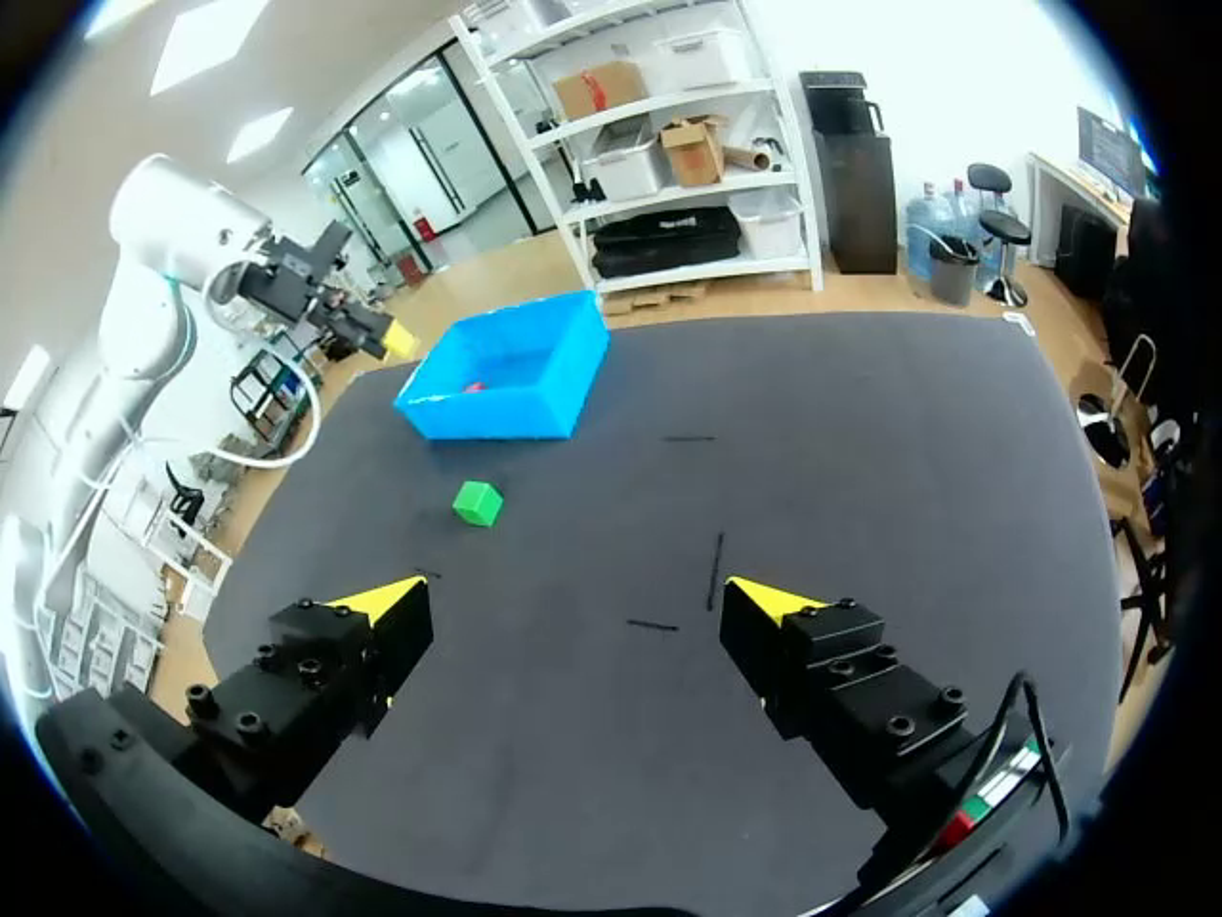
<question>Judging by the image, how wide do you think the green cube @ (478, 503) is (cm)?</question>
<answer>4.6 centimeters</answer>
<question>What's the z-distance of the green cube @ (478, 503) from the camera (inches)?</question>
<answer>13.9 inches</answer>
